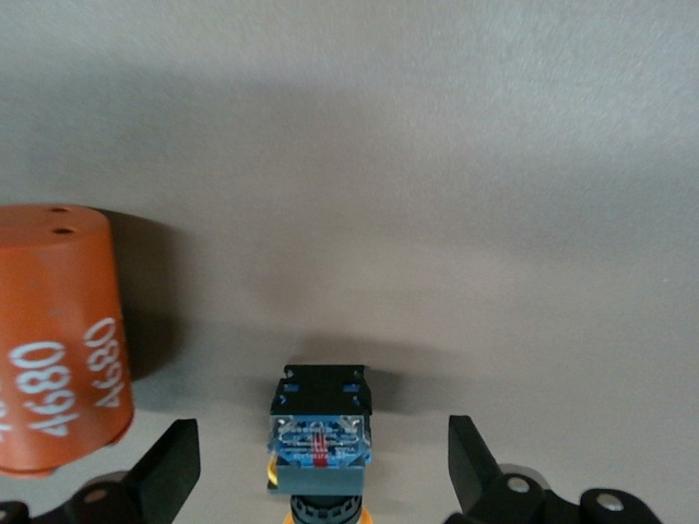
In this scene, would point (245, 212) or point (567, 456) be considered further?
point (567, 456)

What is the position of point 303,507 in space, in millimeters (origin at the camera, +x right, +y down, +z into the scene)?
(-19, 93, 163)

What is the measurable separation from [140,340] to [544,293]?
0.15 m

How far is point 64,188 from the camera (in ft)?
0.47

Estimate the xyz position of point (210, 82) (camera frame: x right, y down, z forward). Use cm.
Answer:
(-4.3, -5.6, 12.7)

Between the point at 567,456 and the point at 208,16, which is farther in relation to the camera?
the point at 567,456

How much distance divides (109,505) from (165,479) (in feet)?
0.09

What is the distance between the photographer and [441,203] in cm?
14.1

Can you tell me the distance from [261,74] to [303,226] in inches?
1.92

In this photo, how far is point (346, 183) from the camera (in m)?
0.14

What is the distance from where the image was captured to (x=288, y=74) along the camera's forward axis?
4.96 inches

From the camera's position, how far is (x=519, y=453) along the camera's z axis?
183 mm

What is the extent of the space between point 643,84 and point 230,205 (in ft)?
0.44

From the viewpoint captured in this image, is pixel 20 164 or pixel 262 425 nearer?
pixel 20 164

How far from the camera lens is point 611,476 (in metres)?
0.19

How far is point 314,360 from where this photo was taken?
0.17 m

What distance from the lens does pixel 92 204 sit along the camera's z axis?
0.472 ft

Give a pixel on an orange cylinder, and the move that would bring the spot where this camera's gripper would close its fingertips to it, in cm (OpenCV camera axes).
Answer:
(55, 349), offset (-7.9, -3.7, -3.9)
